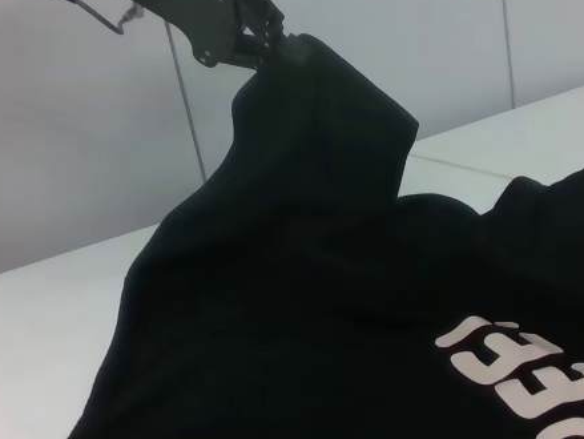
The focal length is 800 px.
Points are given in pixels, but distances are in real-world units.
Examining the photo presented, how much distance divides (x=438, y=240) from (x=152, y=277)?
0.187 meters

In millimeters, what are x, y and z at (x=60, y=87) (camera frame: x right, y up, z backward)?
(-230, 132, -811)

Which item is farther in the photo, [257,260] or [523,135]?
[523,135]

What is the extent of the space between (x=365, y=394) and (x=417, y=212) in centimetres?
17.9

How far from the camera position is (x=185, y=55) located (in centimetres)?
84.7

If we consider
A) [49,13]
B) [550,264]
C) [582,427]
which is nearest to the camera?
[582,427]

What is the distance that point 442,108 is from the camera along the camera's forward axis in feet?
3.204

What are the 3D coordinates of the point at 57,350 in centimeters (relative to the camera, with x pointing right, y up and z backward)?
(-15.8, -8.9, -55.3)

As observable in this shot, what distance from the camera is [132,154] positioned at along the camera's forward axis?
85.4 centimetres

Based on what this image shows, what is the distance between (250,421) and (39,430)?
13.6 centimetres

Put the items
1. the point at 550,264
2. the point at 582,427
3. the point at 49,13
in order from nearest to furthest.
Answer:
the point at 582,427 < the point at 550,264 < the point at 49,13

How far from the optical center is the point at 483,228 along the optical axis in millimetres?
533

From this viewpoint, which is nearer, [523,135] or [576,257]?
[576,257]

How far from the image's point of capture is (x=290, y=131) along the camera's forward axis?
54.4 centimetres

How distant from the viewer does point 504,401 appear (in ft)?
1.243

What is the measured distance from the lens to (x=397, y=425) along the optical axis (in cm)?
37.7

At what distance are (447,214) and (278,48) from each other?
162 mm

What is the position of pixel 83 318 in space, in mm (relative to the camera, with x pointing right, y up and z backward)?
(-154, -73, -599)

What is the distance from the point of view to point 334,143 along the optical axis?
548 millimetres

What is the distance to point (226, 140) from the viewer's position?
0.888 m

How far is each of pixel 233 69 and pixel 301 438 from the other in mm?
561

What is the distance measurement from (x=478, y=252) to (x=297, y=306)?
0.381 feet

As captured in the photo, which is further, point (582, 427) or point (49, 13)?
point (49, 13)
